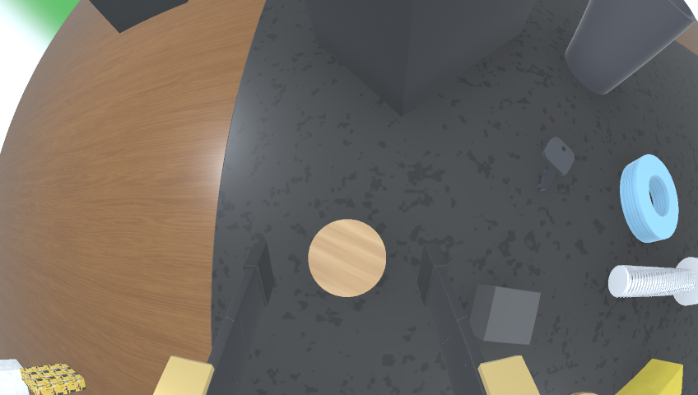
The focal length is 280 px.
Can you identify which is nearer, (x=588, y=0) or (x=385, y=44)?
(x=385, y=44)

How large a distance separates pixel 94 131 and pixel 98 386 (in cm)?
130.4

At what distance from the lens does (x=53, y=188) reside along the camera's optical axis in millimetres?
1018

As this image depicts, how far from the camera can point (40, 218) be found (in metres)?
0.981

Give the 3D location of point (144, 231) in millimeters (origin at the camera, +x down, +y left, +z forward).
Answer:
(129, 771, 857)

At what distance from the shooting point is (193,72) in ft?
3.404

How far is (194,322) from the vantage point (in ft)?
2.470

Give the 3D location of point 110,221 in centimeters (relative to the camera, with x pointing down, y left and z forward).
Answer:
(10.4, 101.6, 89.1)

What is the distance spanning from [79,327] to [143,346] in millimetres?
514

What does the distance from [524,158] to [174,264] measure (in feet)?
3.273

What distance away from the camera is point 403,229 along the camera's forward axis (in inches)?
5.86

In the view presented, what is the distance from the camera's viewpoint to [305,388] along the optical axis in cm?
13.0

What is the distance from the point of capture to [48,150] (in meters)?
1.123

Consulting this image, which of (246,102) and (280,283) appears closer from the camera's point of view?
(280,283)

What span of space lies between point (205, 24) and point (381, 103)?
149.5 centimetres

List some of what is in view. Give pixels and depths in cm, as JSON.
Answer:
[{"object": "cube", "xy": [504, 314], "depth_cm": 10.7}, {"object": "bolt", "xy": [648, 278], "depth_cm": 9.5}, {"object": "cup", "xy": [609, 48], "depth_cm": 11.5}, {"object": "cylinder", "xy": [346, 257], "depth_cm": 12.8}, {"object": "key", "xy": [556, 161], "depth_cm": 14.5}]

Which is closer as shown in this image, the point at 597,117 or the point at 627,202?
the point at 627,202

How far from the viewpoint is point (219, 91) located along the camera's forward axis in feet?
3.211
